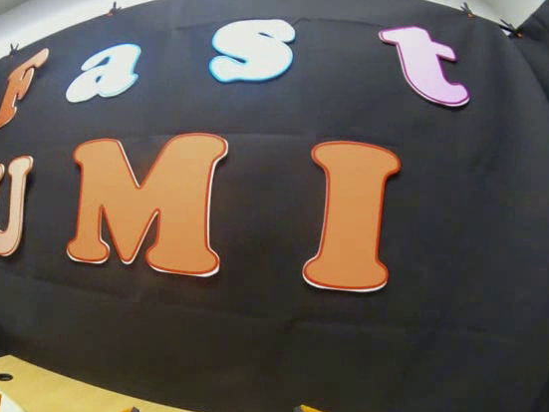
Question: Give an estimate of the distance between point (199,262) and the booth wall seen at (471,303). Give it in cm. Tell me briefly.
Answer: About 54.5 cm.

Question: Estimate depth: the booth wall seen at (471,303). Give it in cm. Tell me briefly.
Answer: I'd estimate 52.2 cm.

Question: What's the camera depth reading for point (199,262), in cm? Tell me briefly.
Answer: 57.1 cm, roughly.

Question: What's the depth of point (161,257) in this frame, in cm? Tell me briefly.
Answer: That's 57.7 cm.

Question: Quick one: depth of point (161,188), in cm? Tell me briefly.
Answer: That's 59.3 cm.

